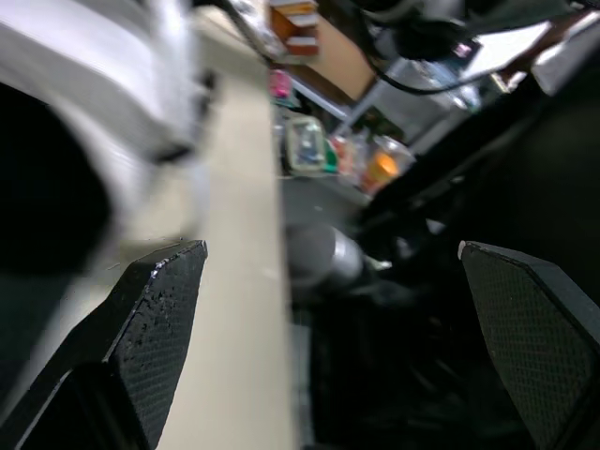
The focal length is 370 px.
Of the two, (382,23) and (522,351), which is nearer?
(522,351)

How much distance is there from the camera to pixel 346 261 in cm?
40.7

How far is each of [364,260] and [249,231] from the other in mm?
250

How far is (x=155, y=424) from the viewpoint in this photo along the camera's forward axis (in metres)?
0.068

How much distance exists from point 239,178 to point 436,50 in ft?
0.744

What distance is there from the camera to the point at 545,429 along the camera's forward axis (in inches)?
2.67

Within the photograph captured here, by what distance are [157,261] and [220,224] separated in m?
0.118

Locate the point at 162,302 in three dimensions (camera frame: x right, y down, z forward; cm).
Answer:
(-2.8, 1.5, 7.3)

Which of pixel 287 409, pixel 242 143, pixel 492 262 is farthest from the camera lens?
pixel 242 143

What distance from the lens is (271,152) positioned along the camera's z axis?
10.27 inches

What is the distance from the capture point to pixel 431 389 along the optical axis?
0.299m

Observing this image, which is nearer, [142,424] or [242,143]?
[142,424]

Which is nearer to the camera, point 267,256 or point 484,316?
point 484,316

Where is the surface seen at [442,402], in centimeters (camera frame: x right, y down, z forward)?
(11.4, 14.4, 29.7)

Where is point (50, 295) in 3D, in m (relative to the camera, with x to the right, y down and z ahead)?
(-0.081, 0.023, 0.116)

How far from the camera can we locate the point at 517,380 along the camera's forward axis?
7.7 cm

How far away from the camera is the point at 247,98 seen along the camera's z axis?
0.280m

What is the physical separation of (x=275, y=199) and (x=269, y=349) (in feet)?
0.319

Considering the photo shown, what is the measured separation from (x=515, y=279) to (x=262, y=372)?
115 millimetres

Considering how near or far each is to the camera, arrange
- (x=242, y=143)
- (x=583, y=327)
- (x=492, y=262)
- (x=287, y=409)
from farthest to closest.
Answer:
(x=242, y=143)
(x=287, y=409)
(x=492, y=262)
(x=583, y=327)

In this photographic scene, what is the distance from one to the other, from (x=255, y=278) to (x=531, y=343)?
0.134 m

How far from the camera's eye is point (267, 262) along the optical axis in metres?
0.199

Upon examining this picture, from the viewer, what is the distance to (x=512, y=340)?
0.262 feet
